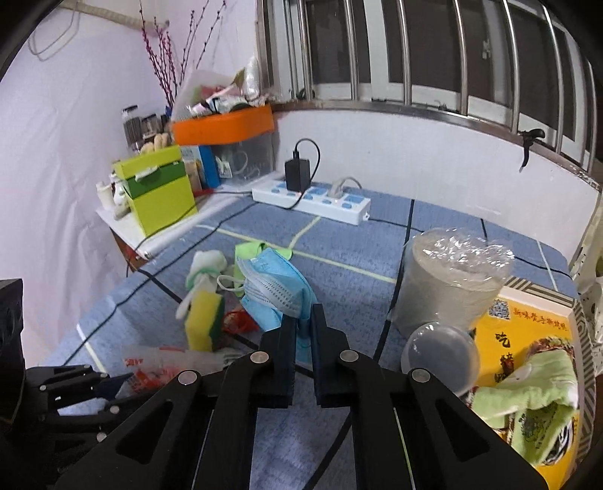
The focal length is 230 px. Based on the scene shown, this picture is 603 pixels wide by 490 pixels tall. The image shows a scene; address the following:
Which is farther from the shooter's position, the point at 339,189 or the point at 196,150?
the point at 196,150

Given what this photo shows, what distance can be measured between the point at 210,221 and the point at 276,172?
1.171ft

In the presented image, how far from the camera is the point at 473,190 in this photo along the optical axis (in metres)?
0.436

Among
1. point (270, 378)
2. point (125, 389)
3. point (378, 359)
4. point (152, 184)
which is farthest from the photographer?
point (152, 184)

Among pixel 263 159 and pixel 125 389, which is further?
pixel 263 159

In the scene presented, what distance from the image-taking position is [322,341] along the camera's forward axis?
90 mm

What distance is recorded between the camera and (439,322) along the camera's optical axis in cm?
16.7

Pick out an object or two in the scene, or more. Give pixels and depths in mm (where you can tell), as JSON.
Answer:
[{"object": "blue face mask", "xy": [277, 288], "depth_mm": 129}, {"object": "yellow box", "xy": [528, 339]}, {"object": "clear lid", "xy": [441, 354]}, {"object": "orange-lidded bin", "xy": [225, 127], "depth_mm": 480}, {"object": "power strip", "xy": [312, 198], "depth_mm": 454}, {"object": "green box", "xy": [159, 191], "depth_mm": 425}]

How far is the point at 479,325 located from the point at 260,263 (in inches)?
10.38

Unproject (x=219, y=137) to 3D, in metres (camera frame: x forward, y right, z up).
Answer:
(0.504, -0.200, 0.287)

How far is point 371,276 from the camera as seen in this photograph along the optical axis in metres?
0.299

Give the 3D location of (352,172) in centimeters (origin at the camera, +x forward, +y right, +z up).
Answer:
(60.4, 14.4, 22.1)

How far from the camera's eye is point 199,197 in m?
0.596

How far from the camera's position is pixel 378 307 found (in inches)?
10.15

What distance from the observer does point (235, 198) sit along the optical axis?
56.7 cm

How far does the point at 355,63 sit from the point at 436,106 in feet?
0.755

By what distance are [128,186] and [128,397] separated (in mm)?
441

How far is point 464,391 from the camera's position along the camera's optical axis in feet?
0.379
